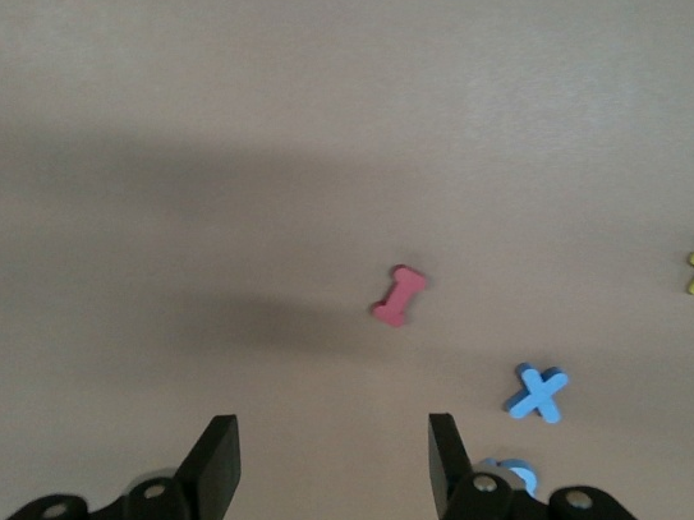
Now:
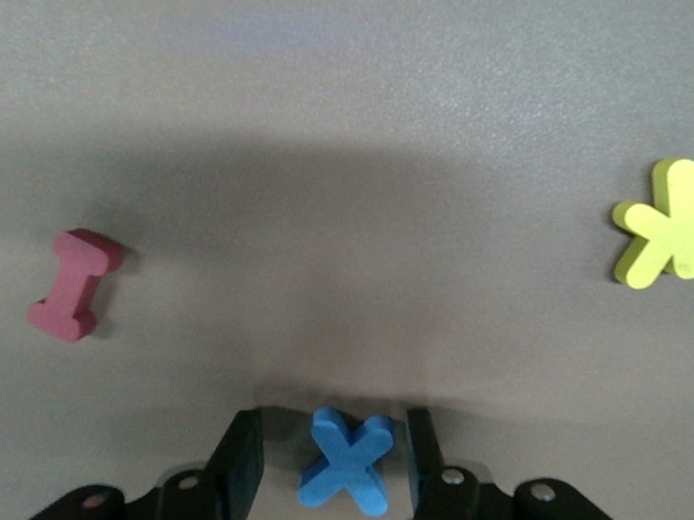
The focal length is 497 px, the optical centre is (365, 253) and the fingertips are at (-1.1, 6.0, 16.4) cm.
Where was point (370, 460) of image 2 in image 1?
[553, 391]
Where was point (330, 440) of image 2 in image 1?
[532, 379]
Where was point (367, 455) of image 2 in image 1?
[552, 388]
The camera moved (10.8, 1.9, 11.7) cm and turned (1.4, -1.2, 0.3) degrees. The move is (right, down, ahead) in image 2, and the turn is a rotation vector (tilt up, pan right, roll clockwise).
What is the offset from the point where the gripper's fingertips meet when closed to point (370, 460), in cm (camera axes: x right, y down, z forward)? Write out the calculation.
Same point in image 1: (553, 391)
Lens distortion: small
Without the rotation = (553, 391) rotated by (-1.4, 1.2, -0.3) degrees = (567, 404)
Shift in x = 567 − 370 = 197 px
Pixels from centre = 567 − 365 = 202 px
Depth = (focal length × move right − pixels from centre × move ahead) ÷ shift = (497 × 10.8 − 202 × 11.7) ÷ 197 = (5367.6 − 2363.4) ÷ 197 = 3004.2 ÷ 197 = 15.2 cm
Right of the camera = (x − centre x) × depth ÷ focal length = (370 − 365) × 15.2 ÷ 497 = 0.2 cm
Down from the camera = (y − centre y) × depth ÷ focal length = (460 − 253) × 15.2 ÷ 497 = 6.3 cm
From the fingertips = (right, down, depth) − fingertips = (0.2, 6.3, 15.2) − (-1.1, 6.0, 16.4) = (1.3, 0.3, -1.2) cm
If I closed now, would that point be between the fingertips? yes
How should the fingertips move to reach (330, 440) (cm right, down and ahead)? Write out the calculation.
Same point in image 1: (532, 379)
Lens distortion: small
Without the rotation = (532, 379) rotated by (-1.4, 1.2, -0.3) degrees = (546, 392)
Shift in x = 546 − 330 = 216 px
Pixels from centre = 546 − 365 = 181 px
Depth = (focal length × move right − pixels from centre × move ahead) ÷ shift = (497 × 10.8 − 181 × 11.7) ÷ 216 = (5367.6 − 2117.7) ÷ 216 = 3249.9 ÷ 216 = 15.0 cm
Right of the camera = (x − centre x) × depth ÷ focal length = (330 − 365) × 15.0 ÷ 497 = -1.1 cm
Down from the camera = (y − centre y) × depth ÷ focal length = (440 − 253) × 15.0 ÷ 497 = 5.6 cm
From the fingertips = (right, down, depth) − fingertips = (-1.1, 5.6, 15.0) − (-1.1, 6.0, 16.4) = (0.0, -0.4, -1.4) cm
If I closed now, would that point be between the fingertips? yes
